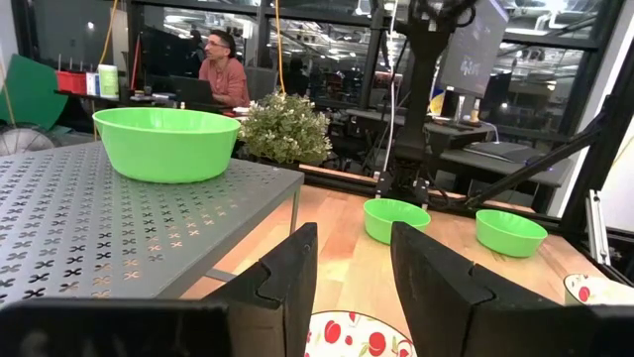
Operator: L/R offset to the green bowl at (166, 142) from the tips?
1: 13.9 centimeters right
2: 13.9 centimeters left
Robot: 2: 13.9 centimeters left
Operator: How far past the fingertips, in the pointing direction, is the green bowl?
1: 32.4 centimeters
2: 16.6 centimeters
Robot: 2: 16.6 centimeters
